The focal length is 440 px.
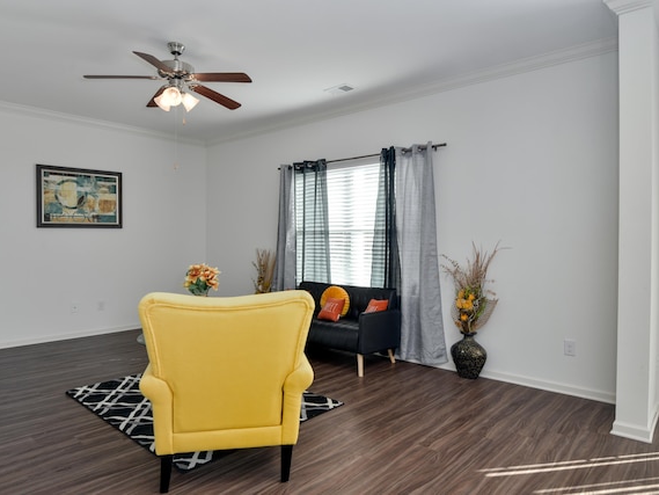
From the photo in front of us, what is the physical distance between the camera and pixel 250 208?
21.0 feet

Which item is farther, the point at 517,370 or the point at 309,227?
the point at 309,227

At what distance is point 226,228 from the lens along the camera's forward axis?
6740 mm

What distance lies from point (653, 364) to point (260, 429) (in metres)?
2.68

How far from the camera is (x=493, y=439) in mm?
2785

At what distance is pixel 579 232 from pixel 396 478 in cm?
244

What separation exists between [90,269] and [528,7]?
18.2ft

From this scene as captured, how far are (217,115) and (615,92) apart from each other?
13.7 feet

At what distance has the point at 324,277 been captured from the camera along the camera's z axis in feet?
17.4

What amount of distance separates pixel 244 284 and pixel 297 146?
2.15 metres

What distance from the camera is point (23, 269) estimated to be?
17.1 ft

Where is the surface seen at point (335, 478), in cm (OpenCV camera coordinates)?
(3, 121, 234)

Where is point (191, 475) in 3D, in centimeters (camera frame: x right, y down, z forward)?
(-74, 122, 237)

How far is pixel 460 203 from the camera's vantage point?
423 cm

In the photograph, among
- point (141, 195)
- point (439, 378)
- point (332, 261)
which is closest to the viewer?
point (439, 378)

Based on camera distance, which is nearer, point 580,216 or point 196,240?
point 580,216

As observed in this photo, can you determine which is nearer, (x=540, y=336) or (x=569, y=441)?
(x=569, y=441)

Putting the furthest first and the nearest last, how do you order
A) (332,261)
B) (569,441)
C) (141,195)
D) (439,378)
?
(141,195)
(332,261)
(439,378)
(569,441)

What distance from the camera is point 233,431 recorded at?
7.32ft

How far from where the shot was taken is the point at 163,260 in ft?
21.4

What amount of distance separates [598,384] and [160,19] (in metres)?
4.22

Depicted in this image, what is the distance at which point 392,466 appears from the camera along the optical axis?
2460 millimetres

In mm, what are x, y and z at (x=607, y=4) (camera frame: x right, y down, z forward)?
(1751, -1533, 2794)
